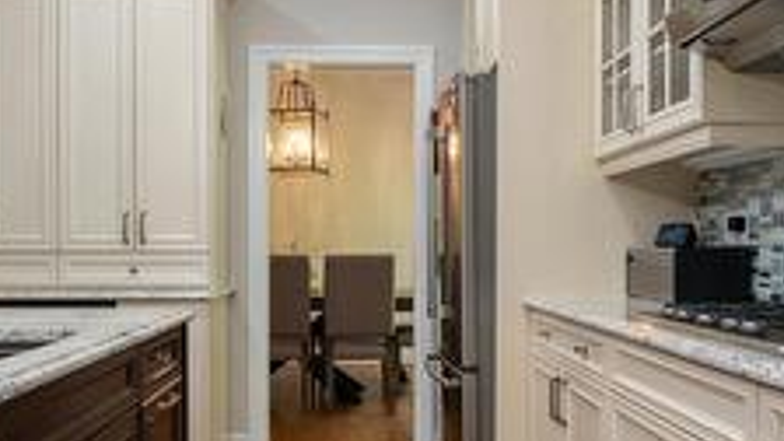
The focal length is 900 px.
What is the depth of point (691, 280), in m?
2.62
